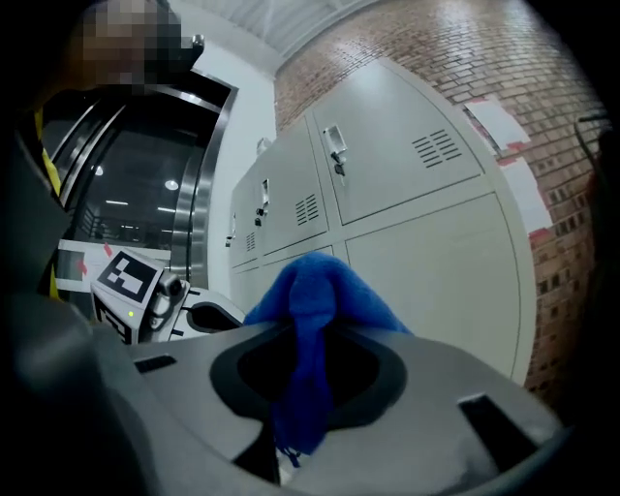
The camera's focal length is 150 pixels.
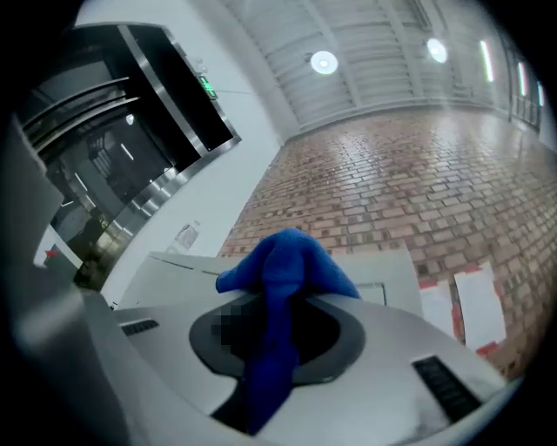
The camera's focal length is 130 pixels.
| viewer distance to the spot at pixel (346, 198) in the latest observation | 76 cm |
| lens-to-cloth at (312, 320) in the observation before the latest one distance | 9 cm |
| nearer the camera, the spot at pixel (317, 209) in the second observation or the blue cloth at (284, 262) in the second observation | The blue cloth at (284, 262) in the second observation |
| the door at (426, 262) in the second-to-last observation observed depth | 18 cm |
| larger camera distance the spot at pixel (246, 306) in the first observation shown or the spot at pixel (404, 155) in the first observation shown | The spot at pixel (246, 306) in the first observation shown |
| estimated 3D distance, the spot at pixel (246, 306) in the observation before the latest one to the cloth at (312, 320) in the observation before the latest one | 53 cm |
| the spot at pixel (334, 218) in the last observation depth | 70 cm |
